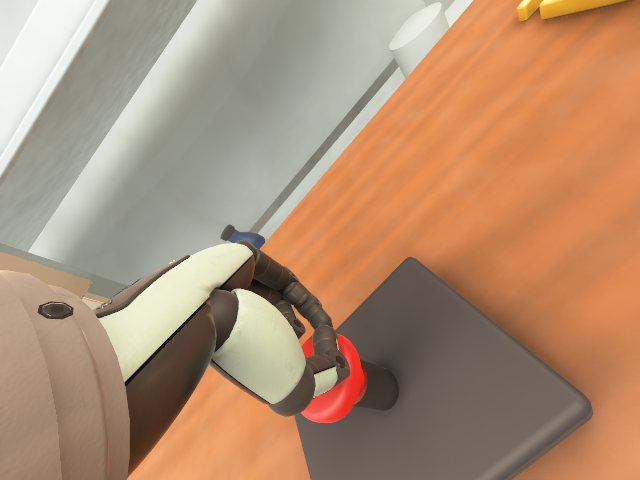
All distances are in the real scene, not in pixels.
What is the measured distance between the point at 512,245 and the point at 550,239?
0.02m

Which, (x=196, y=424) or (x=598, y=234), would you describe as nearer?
(x=598, y=234)

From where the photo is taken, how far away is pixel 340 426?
177mm

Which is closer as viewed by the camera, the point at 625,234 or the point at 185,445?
the point at 625,234

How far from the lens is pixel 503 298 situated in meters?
0.19

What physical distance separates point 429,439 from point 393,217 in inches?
8.61

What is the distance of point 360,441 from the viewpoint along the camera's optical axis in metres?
0.16

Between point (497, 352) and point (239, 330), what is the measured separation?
146 mm

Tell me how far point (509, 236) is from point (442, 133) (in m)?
0.18

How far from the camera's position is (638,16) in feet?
0.73

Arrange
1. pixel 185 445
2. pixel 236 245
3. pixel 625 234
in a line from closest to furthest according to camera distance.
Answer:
pixel 236 245, pixel 625 234, pixel 185 445

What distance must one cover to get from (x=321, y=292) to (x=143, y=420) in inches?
11.11

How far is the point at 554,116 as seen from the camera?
0.23 meters

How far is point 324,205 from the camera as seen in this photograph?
0.43 metres

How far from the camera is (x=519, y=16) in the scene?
1.037 feet

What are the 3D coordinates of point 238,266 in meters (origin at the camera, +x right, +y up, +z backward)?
(-0.031, -0.010, -0.094)

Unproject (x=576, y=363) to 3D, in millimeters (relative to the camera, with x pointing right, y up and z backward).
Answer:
(154, -74, -147)

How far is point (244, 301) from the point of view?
0.08 metres

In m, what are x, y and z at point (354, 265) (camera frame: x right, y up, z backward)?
(0.043, -0.032, -0.308)

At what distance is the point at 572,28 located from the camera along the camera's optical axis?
0.26 metres

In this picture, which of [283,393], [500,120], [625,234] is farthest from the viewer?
[500,120]
